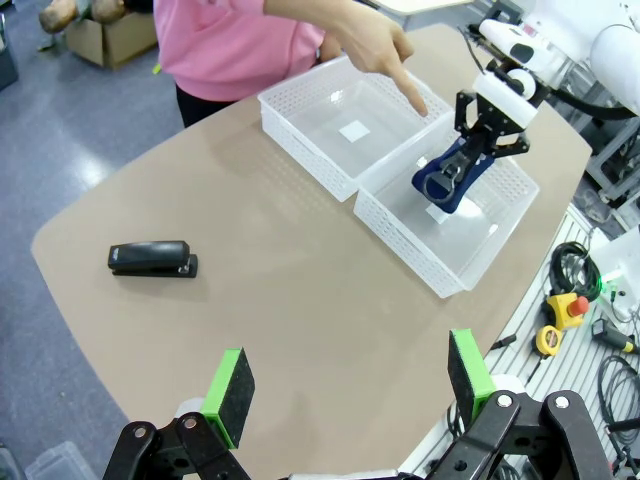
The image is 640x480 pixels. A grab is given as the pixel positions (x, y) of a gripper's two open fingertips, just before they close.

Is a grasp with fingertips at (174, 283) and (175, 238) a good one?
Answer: Yes

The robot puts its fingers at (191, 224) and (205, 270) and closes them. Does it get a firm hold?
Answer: No

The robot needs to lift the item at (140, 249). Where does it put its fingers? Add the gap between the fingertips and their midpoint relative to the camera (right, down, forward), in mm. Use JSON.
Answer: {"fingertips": [[145, 288], [152, 235]], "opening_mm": 75, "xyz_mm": [-226, 20, 438]}

